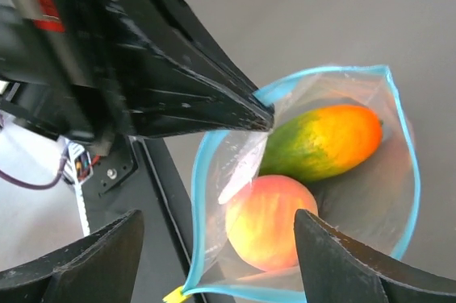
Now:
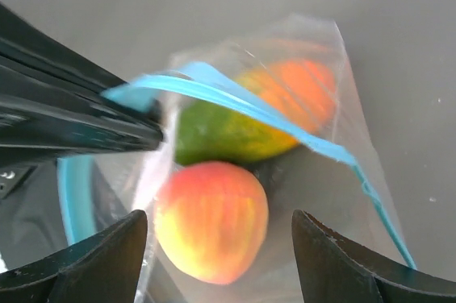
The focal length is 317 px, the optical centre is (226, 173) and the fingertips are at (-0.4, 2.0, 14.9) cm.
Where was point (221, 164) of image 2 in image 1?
[286, 174]
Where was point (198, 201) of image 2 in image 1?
[259, 196]
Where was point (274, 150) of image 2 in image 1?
[328, 171]
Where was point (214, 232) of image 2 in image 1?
[269, 220]
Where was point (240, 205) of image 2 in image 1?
[292, 202]
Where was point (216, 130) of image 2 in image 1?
[286, 148]
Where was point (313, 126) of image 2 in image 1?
[358, 154]
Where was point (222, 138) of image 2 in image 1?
[288, 153]
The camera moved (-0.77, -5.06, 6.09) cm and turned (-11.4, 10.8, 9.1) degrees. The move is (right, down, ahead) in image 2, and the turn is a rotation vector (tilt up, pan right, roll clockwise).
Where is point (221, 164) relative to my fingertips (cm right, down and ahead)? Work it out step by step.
In image 1: (286, 174)
Lens distortion: small
With the camera's turn undone = (286, 174) rotated by (11.4, -10.8, -9.1) degrees = (221, 106)
Disparity in y = 106 − 164 = -58 px
Pixels from centre = 106 − 173 = -67 px
Depth = (focal length × move down − pixels from centre × move ahead) ÷ disparity = (317 × (-5.06) − (-67) × 6.09) ÷ (-58) = (-1604.02 − (-408.03)) ÷ (-58) = -1195.99 ÷ (-58) = 20.6 cm
Right of the camera = (x − centre x) × depth ÷ focal length = (221 − 226) × 20.6 ÷ 317 = -0.3 cm
Down from the camera = (y − centre y) × depth ÷ focal length = (164 − 173) × 20.6 ÷ 317 = -0.6 cm
Offset = (right, down, depth) − fingertips = (-0.3, -0.6, 20.6) − (-0.4, 2.0, 14.9) = (0.1, -2.6, 5.7) cm
Is that point where the fingertips would close? no
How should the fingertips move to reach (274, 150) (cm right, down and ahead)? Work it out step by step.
In image 1: (328, 171)
Lens distortion: small
With the camera's turn undone = (328, 171) rotated by (11.4, -10.8, -9.1) degrees = (260, 97)
Disparity in y = 97 − 150 = -53 px
Pixels from centre = 97 − 173 = -76 px
Depth = (focal length × move down − pixels from centre × move ahead) ÷ disparity = (317 × (-5.06) − (-76) × 6.09) ÷ (-53) = (-1604.02 − (-462.84)) ÷ (-53) = -1141.18 ÷ (-53) = 21.5 cm
Right of the camera = (x − centre x) × depth ÷ focal length = (274 − 226) × 21.5 ÷ 317 = 3.3 cm
Down from the camera = (y − centre y) × depth ÷ focal length = (150 − 173) × 21.5 ÷ 317 = -1.6 cm
Offset = (right, down, depth) − fingertips = (3.3, -1.6, 21.5) − (-0.4, 2.0, 14.9) = (3.7, -3.6, 6.6) cm
Is that point where the fingertips would close? no
